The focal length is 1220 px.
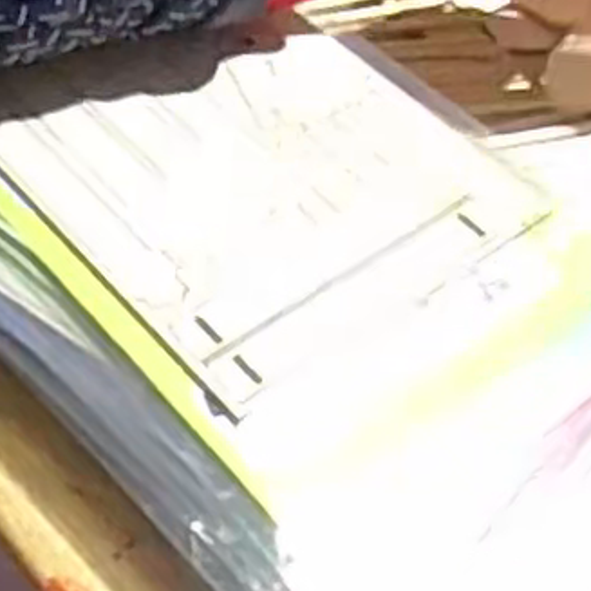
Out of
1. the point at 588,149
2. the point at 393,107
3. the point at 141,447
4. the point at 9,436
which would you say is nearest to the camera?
the point at 141,447

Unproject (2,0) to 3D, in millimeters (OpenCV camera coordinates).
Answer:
(-81, -82, 331)

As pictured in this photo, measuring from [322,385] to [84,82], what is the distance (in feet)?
0.436

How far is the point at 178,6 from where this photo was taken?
0.367 m

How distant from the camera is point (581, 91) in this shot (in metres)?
0.498

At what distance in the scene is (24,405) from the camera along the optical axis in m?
0.371

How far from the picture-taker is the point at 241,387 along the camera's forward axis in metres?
0.328

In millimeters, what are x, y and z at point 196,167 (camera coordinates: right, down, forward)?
(-31, -40, 380)

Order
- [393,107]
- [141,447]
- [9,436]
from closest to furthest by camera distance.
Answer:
[141,447]
[9,436]
[393,107]

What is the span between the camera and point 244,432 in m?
0.322

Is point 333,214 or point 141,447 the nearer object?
point 141,447

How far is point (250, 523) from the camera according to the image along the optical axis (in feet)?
1.030

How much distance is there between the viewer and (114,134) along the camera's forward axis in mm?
384

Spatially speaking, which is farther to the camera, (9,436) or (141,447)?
(9,436)

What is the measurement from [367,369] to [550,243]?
76 mm

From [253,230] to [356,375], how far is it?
0.182 feet

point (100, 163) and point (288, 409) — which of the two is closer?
point (288, 409)

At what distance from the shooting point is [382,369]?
343 millimetres

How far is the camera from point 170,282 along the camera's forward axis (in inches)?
13.62

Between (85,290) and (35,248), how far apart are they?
0.072 feet

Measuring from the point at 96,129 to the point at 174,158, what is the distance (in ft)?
0.088

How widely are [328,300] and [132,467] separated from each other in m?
0.072

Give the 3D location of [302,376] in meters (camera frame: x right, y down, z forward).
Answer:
(0.002, 0.022, 0.335)
